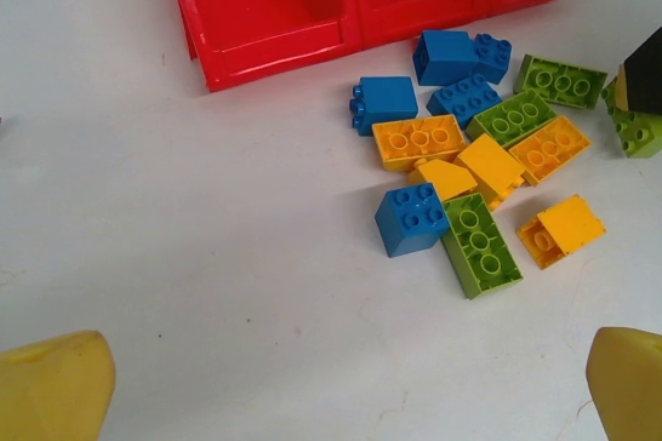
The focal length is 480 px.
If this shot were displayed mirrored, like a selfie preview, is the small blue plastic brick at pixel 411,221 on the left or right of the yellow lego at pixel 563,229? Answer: right
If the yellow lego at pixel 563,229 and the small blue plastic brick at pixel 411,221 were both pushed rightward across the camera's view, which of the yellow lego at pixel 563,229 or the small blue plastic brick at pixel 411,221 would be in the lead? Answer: the yellow lego
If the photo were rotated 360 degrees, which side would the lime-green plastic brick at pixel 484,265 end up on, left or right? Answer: right
